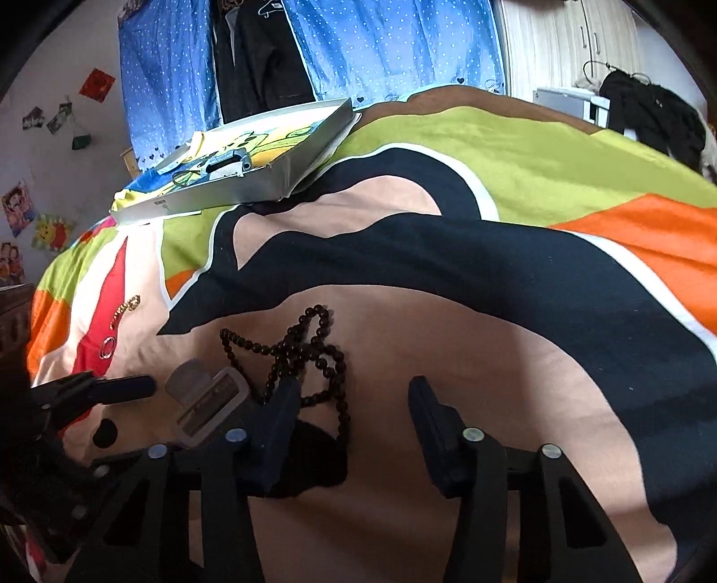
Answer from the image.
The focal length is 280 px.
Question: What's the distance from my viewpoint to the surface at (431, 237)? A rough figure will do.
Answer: around 17 cm

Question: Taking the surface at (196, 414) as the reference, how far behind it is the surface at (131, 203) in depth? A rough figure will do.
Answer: around 18 cm

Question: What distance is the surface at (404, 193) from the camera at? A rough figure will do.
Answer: around 21 cm

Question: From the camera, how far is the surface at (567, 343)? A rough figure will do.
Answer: around 10 cm

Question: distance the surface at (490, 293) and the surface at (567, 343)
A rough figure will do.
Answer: around 5 cm

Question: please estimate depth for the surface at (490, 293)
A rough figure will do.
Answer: around 14 cm

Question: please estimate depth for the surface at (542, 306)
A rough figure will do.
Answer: around 12 cm

